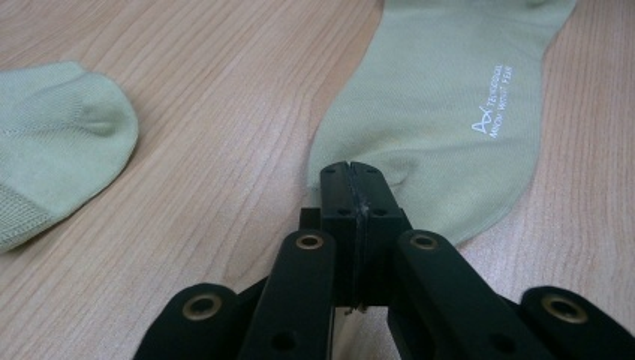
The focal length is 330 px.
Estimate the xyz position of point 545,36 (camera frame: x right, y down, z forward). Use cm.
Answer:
(11.1, -7.0, 15.6)

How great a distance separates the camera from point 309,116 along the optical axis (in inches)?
5.31

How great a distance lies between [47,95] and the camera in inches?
4.91

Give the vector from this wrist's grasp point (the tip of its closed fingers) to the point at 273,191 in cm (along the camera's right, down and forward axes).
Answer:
(-2.6, -0.4, 0.5)

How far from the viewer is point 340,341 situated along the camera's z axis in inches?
3.67

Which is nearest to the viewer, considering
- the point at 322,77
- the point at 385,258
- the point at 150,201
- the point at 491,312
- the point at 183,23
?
the point at 491,312

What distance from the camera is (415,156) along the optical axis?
0.105 metres

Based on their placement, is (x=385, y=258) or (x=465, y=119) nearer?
(x=385, y=258)

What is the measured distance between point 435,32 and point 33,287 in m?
0.188

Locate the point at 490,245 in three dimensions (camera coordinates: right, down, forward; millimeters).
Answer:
(57, 21, 106)

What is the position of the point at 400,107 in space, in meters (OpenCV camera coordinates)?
(0.030, -0.027, 0.119)

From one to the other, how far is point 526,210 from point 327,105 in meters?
0.084

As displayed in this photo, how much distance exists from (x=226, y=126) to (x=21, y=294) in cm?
8.6

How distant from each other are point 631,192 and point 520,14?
10.1cm

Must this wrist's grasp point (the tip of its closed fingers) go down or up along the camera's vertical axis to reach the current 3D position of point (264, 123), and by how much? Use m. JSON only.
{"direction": "up", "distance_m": 0.031}

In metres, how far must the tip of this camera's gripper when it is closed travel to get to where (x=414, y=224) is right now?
0.027

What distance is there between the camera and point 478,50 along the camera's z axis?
0.148m

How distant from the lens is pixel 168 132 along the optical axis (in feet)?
0.432

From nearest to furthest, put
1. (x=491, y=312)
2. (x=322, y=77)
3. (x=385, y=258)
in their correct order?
(x=491, y=312) → (x=385, y=258) → (x=322, y=77)

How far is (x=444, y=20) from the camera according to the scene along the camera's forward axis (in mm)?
159

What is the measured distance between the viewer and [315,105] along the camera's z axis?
0.451 ft

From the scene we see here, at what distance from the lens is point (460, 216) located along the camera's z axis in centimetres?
9.8

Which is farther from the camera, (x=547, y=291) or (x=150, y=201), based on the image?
(x=150, y=201)

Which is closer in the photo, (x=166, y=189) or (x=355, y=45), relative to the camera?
(x=166, y=189)

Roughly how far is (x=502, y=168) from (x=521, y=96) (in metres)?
0.040

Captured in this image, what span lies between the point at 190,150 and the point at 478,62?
12.9 centimetres

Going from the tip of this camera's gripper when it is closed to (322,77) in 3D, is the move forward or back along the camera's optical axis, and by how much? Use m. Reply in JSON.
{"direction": "forward", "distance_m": 0.032}
